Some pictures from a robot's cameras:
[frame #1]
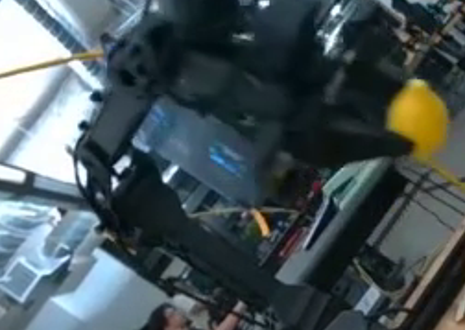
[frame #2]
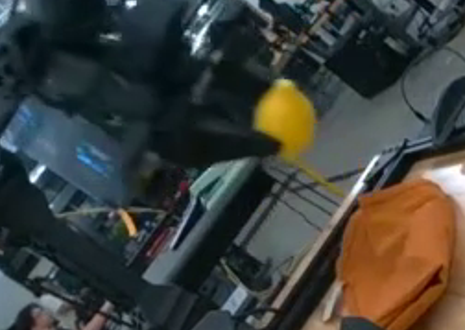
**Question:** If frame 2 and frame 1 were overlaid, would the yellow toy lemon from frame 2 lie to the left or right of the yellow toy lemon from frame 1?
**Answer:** Left.

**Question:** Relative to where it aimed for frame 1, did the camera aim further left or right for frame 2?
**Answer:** Right.

